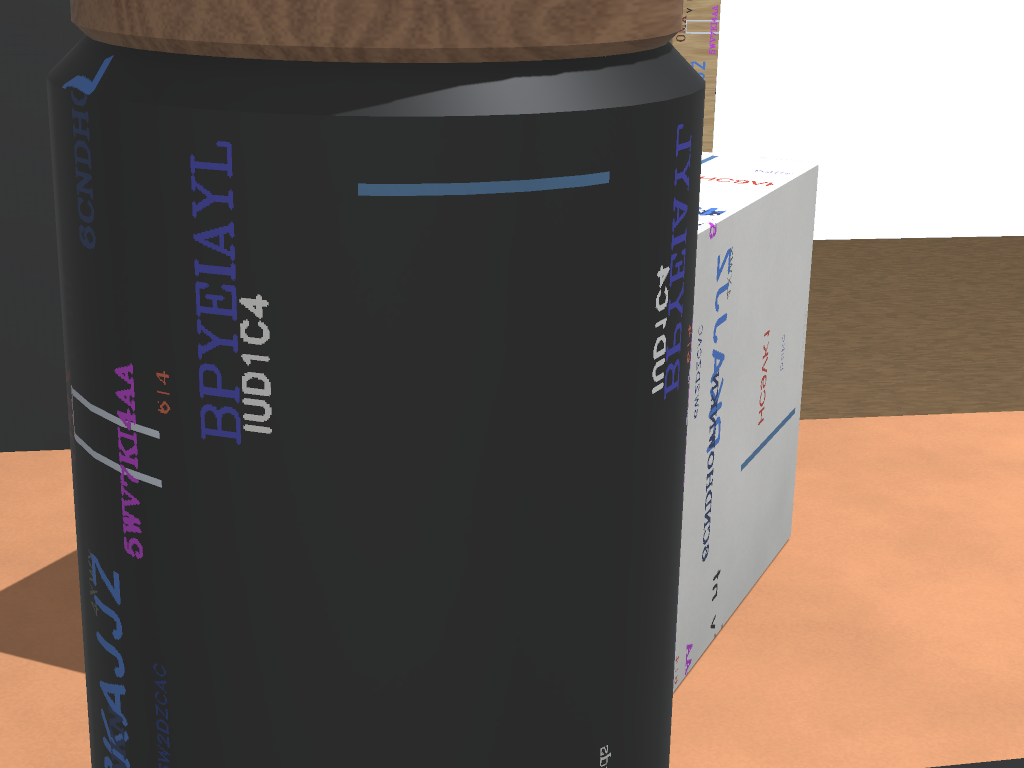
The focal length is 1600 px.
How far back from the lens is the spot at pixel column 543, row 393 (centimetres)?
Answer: 19.0
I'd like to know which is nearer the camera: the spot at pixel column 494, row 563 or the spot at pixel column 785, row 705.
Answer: spot at pixel column 494, row 563
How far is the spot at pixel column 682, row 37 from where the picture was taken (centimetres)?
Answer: 219.1
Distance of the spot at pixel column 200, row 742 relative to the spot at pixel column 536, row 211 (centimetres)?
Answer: 8.0
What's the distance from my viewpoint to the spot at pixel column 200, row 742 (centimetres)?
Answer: 20.3
